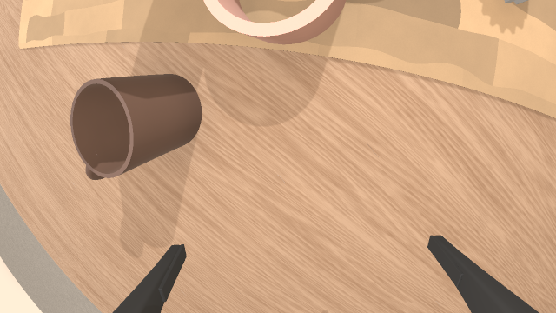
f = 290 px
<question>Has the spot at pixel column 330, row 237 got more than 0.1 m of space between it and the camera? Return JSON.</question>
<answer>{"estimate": true}</answer>
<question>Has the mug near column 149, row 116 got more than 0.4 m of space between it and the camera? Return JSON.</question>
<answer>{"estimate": false}</answer>
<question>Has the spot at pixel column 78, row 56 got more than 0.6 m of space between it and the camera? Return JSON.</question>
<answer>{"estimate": false}</answer>
